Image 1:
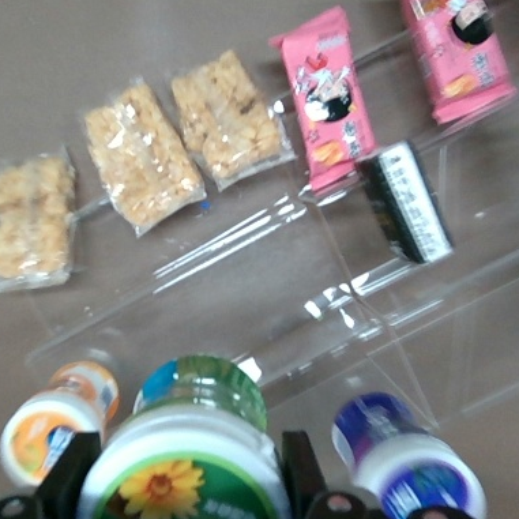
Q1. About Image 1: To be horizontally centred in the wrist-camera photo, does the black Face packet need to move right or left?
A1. left

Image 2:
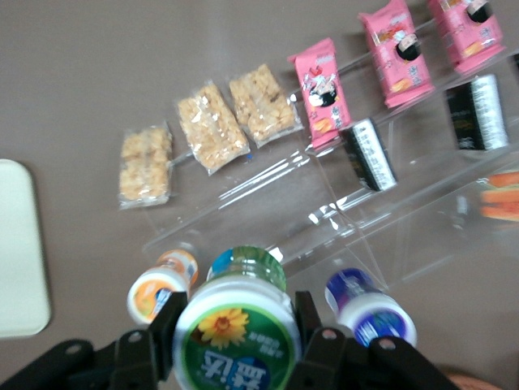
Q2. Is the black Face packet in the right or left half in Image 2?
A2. right

